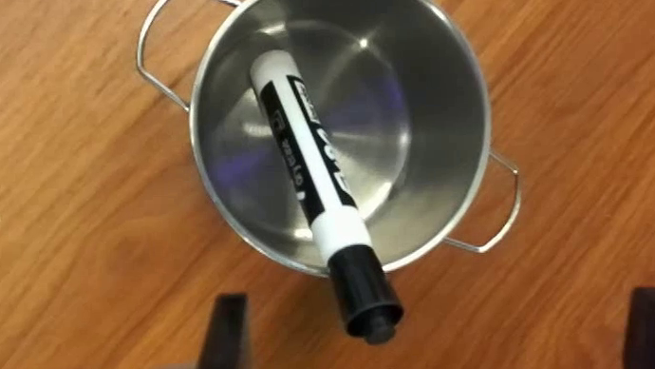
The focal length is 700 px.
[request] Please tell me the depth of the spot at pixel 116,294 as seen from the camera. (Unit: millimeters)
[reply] 266 mm
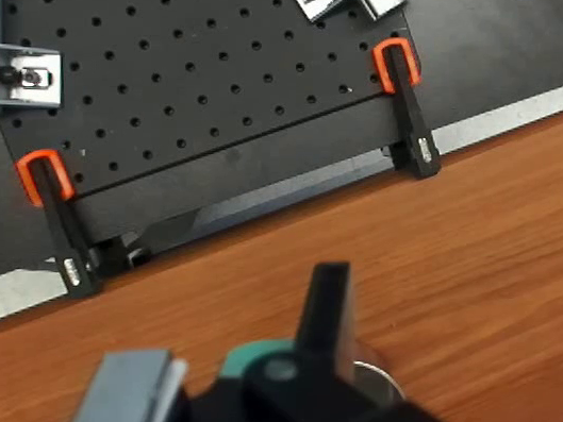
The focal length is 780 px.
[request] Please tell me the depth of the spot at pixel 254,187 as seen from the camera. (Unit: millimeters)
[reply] 610 mm
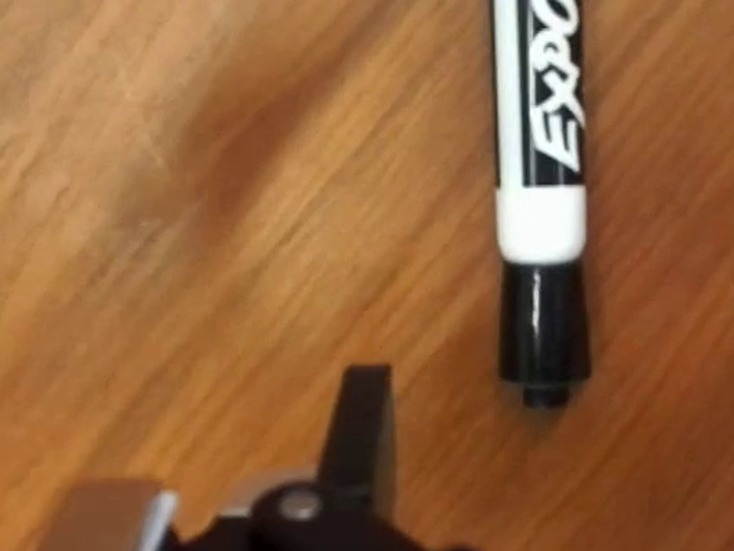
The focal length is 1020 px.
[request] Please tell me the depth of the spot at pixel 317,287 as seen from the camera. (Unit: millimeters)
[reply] 206 mm
